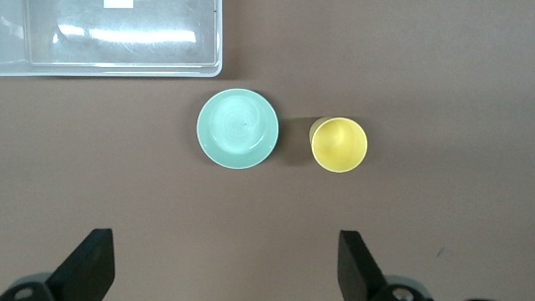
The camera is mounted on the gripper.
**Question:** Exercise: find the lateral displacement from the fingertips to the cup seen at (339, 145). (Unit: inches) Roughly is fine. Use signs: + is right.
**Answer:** +6

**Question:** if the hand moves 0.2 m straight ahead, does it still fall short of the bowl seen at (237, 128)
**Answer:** Yes

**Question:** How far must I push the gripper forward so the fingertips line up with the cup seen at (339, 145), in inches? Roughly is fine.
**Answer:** 16

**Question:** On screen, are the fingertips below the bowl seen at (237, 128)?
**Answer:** Yes

